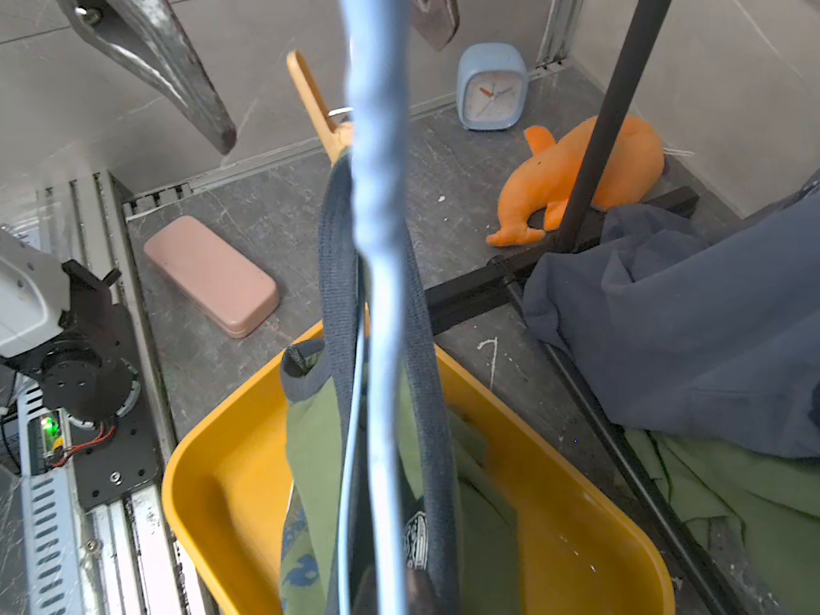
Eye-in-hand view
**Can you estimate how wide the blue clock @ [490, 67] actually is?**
9.4 centimetres

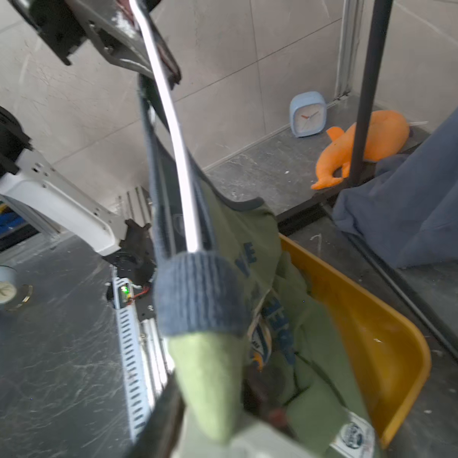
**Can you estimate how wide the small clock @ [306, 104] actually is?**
9.3 centimetres

